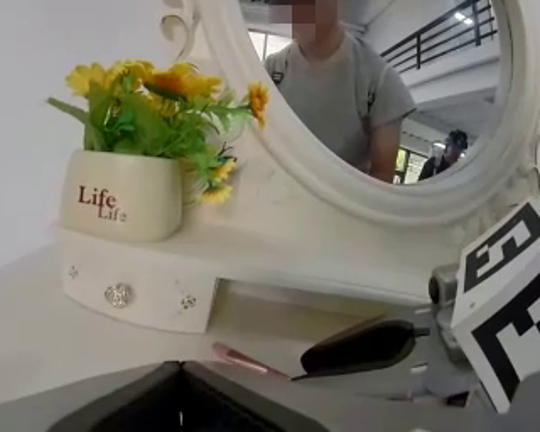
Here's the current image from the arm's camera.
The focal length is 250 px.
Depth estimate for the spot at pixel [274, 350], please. about 250 millimeters
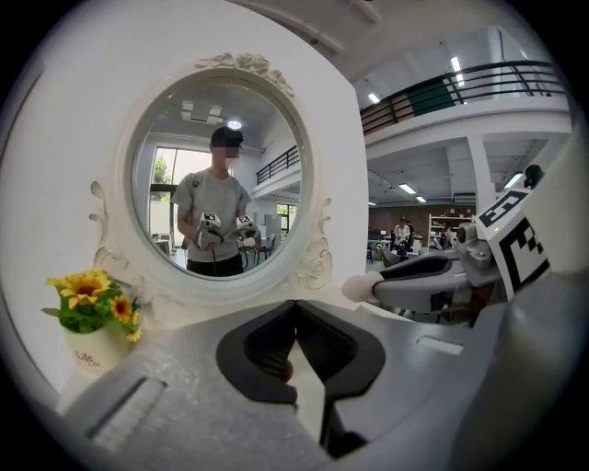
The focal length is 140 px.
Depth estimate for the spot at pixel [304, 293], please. about 420 millimeters
